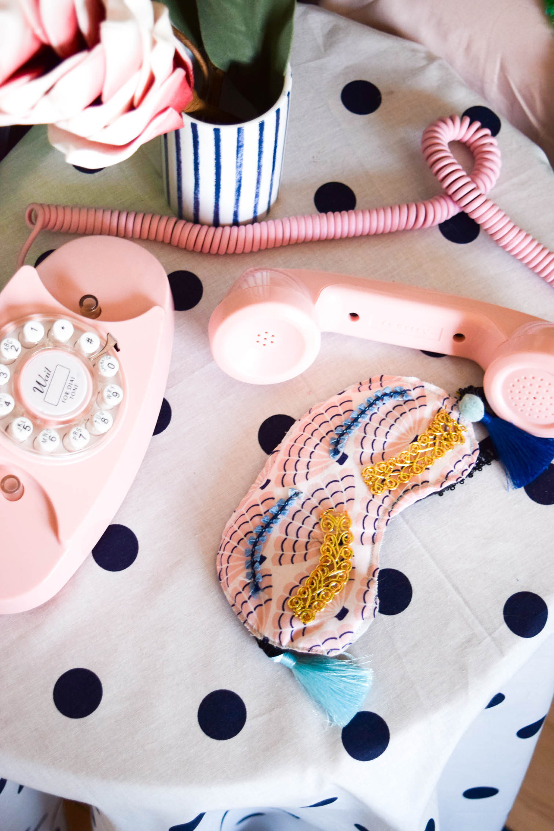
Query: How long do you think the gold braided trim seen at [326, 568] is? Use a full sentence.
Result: The span of the gold braided trim seen at [326, 568] along its longest direction is 6.9 cm.
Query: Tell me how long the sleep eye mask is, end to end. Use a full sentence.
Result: Lengthwise, the sleep eye mask comes in at around 18.6 cm.
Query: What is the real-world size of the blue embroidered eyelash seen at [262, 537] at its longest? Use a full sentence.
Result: From one end to the other, the blue embroidered eyelash seen at [262, 537] is roughly 6.6 cm.
